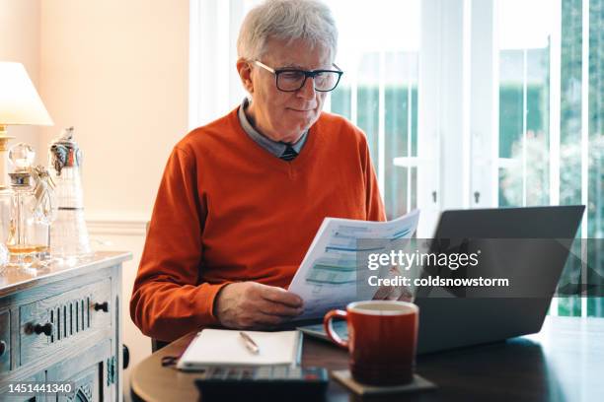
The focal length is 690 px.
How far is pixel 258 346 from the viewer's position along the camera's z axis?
0.92 m

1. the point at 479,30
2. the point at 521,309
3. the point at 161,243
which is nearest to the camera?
the point at 521,309

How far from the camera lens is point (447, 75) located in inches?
112

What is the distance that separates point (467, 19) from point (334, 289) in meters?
1.98

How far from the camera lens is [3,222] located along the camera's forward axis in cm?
180

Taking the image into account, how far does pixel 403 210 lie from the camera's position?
2934 millimetres

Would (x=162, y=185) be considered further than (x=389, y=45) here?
No

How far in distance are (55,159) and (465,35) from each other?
1.70 m

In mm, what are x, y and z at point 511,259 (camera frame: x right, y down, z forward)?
(302, 85, 995)

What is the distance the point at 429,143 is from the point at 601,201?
721 mm

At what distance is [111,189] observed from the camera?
2.88 meters

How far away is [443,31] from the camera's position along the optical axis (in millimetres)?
2848

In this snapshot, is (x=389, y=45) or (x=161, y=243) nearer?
(x=161, y=243)

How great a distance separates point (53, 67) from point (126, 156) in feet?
1.67

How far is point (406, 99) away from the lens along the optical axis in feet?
9.57

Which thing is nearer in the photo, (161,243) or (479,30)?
(161,243)

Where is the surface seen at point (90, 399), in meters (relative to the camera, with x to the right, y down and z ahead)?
(-0.62, 0.58, 2.01)

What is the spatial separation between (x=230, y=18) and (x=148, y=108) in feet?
1.86

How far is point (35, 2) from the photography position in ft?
9.52

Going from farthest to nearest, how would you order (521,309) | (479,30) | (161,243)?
(479,30)
(161,243)
(521,309)

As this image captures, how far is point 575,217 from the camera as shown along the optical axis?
1.00 meters

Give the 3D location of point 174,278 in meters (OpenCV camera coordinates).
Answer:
(-0.27, 0.16, 1.44)

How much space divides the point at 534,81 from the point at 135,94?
1.63m
